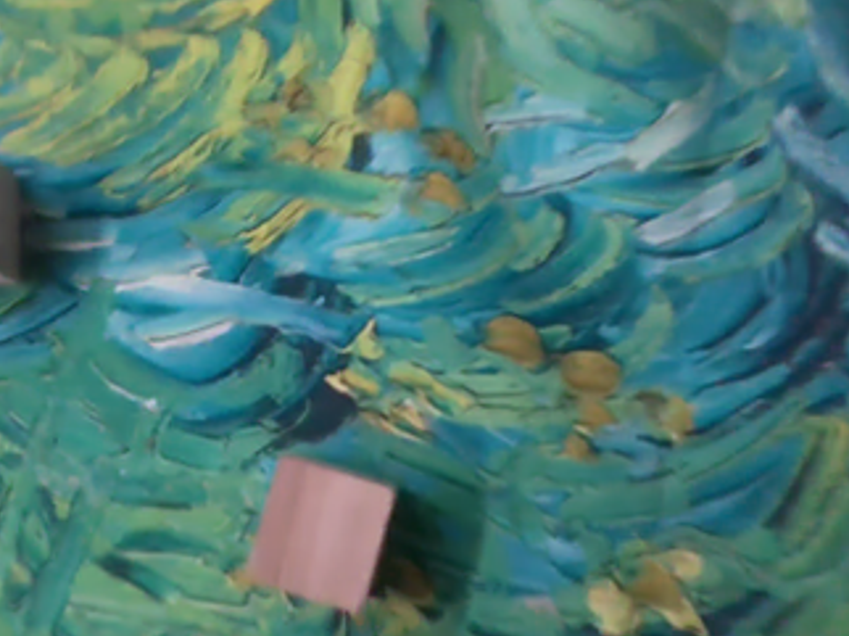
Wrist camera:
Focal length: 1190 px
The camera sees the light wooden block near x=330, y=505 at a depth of 28cm.
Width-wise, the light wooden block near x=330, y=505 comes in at 3cm.
